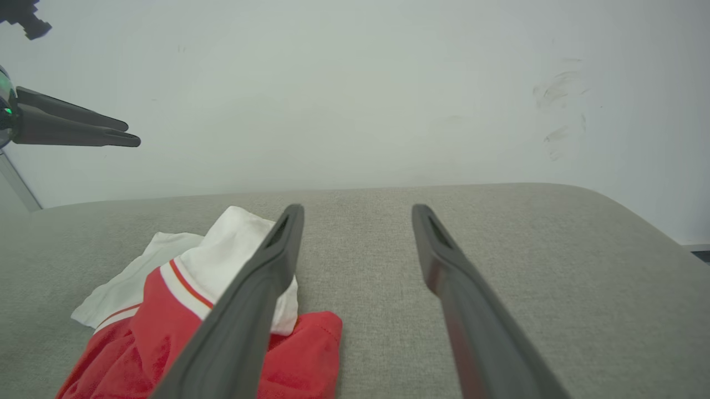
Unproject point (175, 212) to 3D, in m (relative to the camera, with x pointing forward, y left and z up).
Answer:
(0.420, 0.283, -0.025)

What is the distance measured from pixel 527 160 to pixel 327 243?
0.512 meters

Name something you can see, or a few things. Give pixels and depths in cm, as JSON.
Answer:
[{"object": "pale wall", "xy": [355, 83], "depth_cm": 53.8}, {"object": "garment", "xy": [167, 299], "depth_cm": 18.2}]

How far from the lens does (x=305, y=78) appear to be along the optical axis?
54.1cm

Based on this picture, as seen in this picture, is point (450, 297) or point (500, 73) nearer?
point (450, 297)

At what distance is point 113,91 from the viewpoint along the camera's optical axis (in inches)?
22.92

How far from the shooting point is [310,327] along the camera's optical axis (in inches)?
7.46

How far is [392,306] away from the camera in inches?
8.97

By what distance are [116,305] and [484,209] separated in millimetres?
425

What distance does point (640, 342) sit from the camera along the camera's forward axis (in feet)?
0.613

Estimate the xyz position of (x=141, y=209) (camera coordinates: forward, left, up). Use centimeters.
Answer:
(45.0, 36.3, -2.2)

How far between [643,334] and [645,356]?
20mm

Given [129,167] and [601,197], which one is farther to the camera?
[129,167]

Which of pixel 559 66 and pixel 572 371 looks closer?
pixel 572 371

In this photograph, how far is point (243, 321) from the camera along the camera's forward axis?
2.48 inches

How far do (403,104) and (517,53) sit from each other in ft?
0.746

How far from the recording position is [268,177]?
64.9 cm

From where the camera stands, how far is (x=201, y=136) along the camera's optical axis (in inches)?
24.20
